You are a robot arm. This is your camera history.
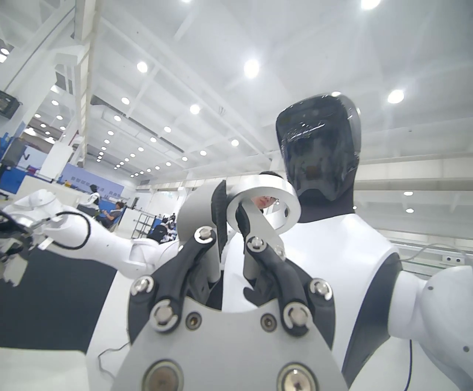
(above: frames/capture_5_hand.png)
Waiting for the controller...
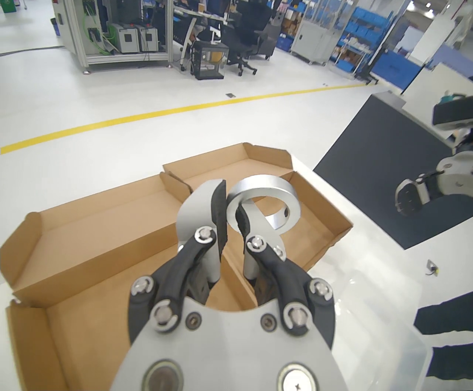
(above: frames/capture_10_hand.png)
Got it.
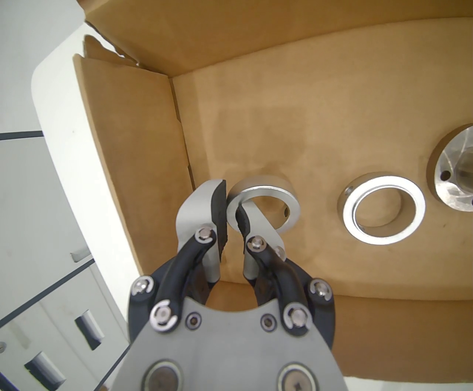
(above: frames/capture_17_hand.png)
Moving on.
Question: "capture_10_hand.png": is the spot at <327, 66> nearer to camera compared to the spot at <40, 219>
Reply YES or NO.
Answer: NO

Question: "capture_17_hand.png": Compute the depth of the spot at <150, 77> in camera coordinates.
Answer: 0.12 metres

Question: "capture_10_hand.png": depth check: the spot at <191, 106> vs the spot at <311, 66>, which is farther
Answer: The spot at <311, 66>

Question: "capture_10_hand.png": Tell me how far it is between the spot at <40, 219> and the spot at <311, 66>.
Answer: 6.38 metres

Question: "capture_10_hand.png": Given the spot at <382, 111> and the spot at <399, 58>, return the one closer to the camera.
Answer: The spot at <382, 111>

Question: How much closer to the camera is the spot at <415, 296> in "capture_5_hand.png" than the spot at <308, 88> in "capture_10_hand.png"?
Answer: 3.38 metres

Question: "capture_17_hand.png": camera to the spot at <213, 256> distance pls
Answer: 0.09 metres

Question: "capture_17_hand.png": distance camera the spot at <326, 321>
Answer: 0.06 metres

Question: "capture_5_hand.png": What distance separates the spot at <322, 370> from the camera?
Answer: 0.05 metres

